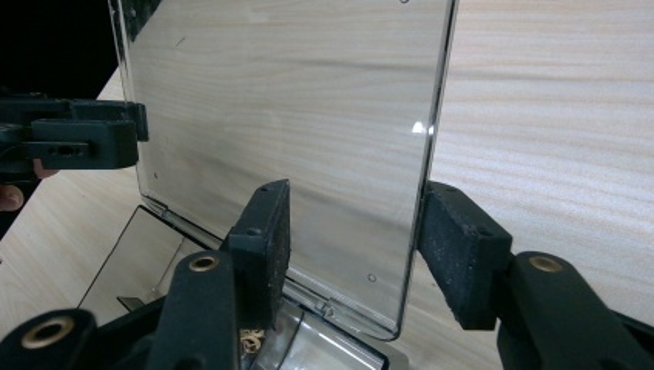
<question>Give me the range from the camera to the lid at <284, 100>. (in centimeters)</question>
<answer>26 centimeters</answer>
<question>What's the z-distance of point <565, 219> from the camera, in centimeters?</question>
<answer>15 centimeters</answer>
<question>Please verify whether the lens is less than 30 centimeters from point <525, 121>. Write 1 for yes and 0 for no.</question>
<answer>1</answer>
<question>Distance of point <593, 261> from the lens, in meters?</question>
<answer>0.14 meters</answer>
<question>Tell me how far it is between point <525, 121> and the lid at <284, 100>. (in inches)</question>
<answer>6 inches</answer>
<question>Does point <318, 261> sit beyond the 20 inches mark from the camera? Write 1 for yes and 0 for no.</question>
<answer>0</answer>
